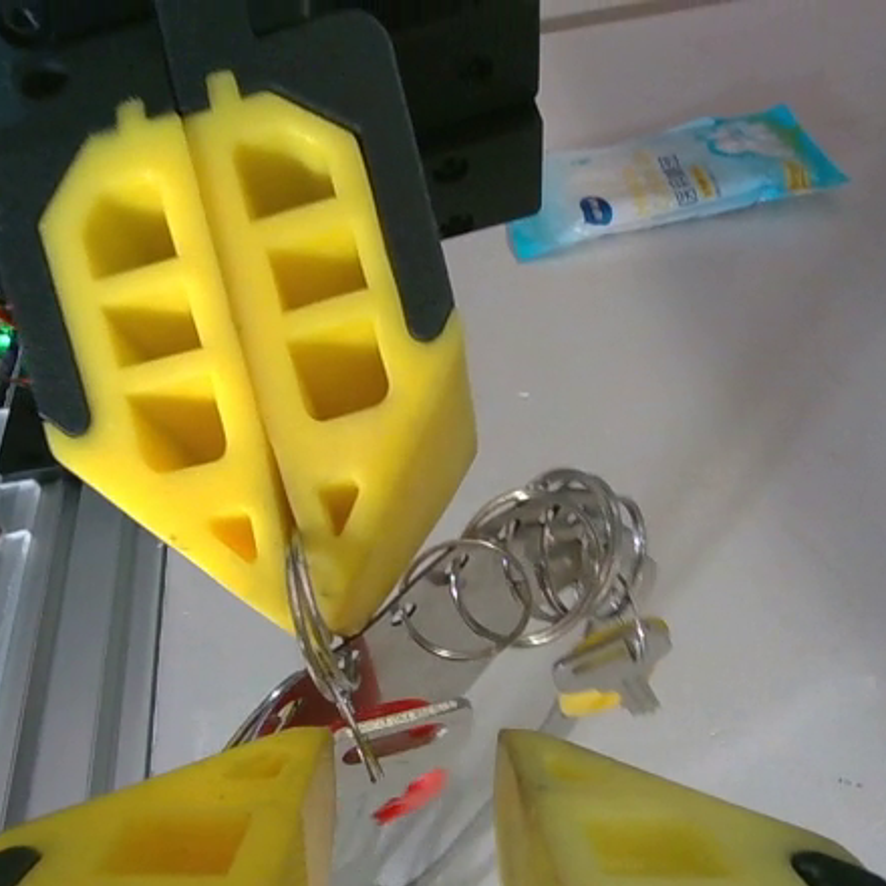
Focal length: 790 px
Operator: Give the horizontal offset in the image from the fingertips to the blue-and-white packet at (681, 172). Measure in cm. Spell it out.
Robot: fourteen centimetres right
Operator: For the blue-and-white packet at (681, 172), give the up-or-down offset from the gripper's boresight in the wrist image. Measure in cm. Spell it out.
Robot: three centimetres up
Operator: Give me the range from the camera to the blue-and-white packet at (681, 172). Measure in cm. Spell it out.
Robot: forty-three centimetres
